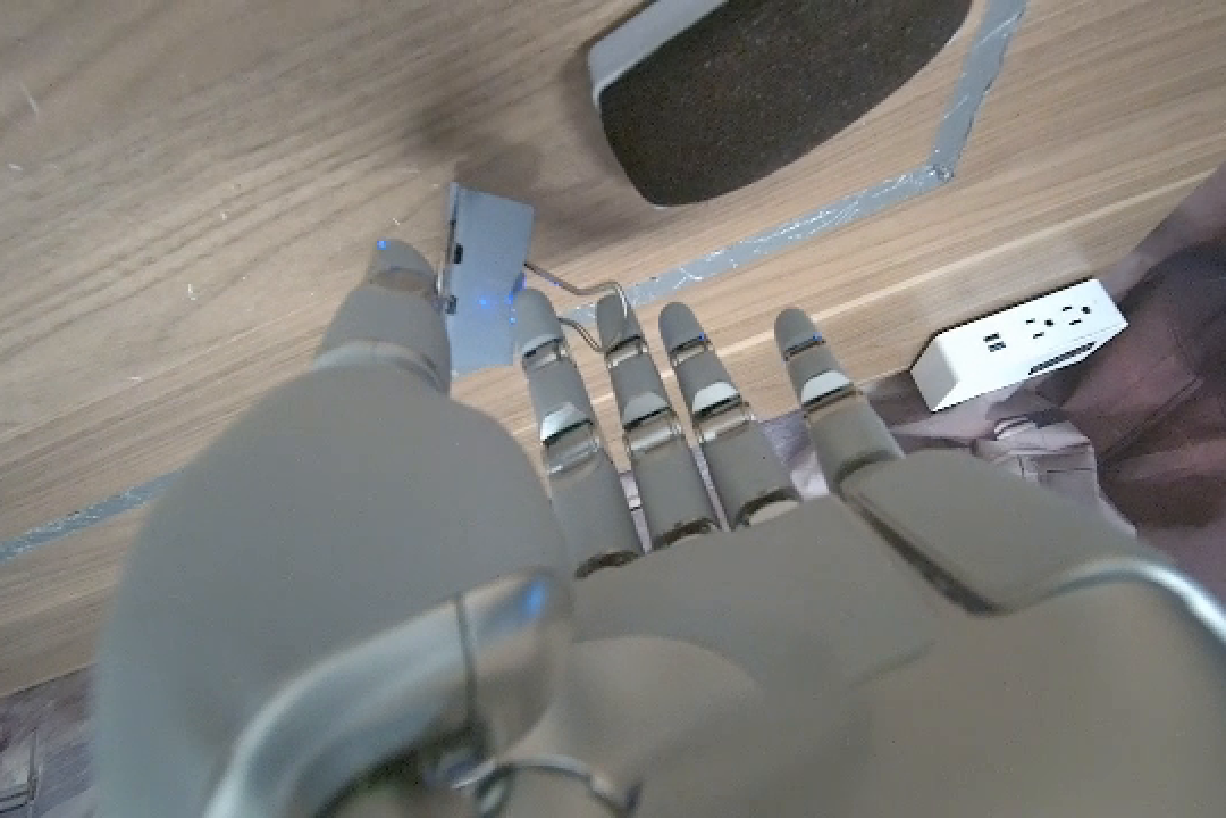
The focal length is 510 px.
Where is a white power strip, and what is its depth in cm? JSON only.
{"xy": [1045, 332], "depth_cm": 41.7}
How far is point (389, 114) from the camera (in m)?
0.16
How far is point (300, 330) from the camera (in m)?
0.23
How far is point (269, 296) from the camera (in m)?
0.20
